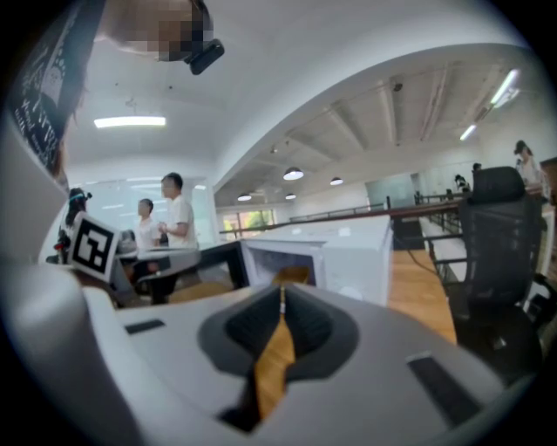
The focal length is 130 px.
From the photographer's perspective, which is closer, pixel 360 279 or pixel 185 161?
pixel 360 279

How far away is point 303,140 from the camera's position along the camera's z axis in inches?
146.24

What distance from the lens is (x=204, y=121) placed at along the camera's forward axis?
2.407 meters

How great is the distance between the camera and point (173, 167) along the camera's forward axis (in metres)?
2.396

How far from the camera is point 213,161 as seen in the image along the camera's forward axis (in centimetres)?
296.6

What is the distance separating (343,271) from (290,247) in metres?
0.133

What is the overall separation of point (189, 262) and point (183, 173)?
3.360 metres

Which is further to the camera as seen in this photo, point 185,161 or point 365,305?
point 185,161

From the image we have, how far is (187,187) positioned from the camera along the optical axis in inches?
112.82

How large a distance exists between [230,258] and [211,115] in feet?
11.347

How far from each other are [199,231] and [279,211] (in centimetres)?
349.5

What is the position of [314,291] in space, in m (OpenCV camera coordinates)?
(0.026, 0.051, 0.089)

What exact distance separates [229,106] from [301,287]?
3375 mm

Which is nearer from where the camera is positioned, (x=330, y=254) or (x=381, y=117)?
(x=330, y=254)

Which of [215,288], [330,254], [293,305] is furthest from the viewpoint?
[215,288]

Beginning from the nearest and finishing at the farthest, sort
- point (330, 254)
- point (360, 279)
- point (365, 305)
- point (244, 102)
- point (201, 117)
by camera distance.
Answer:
point (365, 305), point (360, 279), point (330, 254), point (244, 102), point (201, 117)

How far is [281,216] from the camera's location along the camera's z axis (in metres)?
5.778

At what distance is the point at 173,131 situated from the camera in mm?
2309

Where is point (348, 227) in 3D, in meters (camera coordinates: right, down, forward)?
(0.172, 0.012, 0.300)

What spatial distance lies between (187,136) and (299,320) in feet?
13.299

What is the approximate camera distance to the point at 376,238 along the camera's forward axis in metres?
0.174

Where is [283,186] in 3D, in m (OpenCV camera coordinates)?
(0.233, -1.659, 5.769)

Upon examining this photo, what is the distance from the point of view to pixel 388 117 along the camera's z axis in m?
2.430
